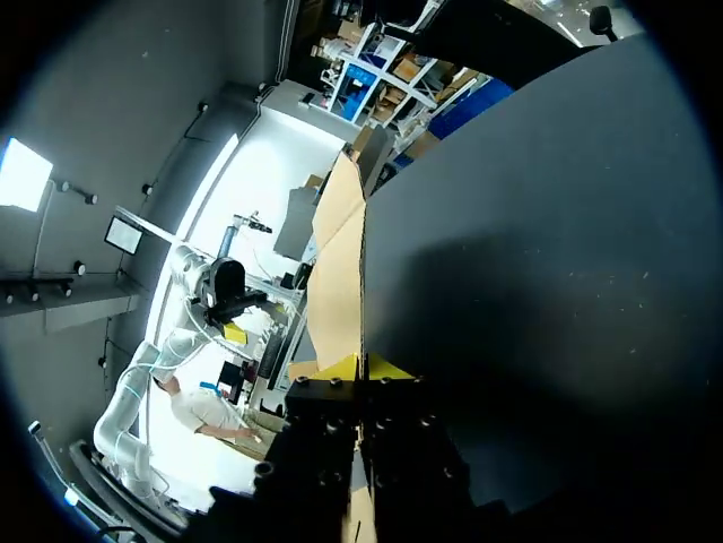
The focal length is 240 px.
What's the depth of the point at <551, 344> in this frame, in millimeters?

104

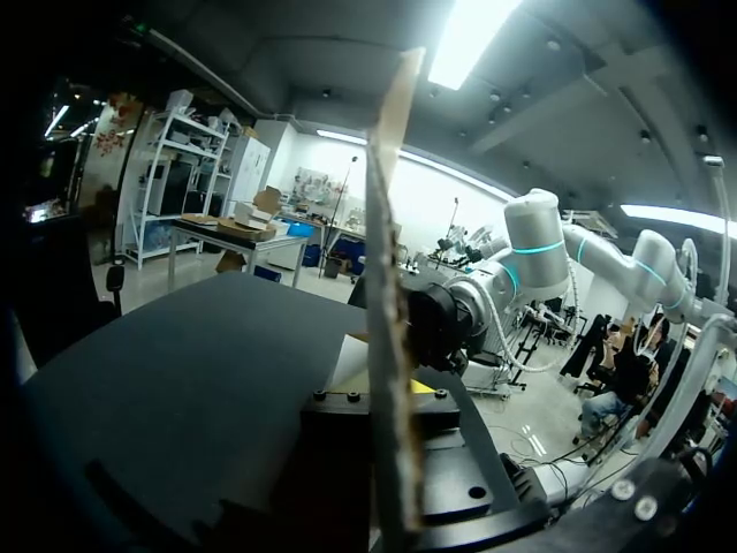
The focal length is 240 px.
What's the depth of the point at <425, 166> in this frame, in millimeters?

4522

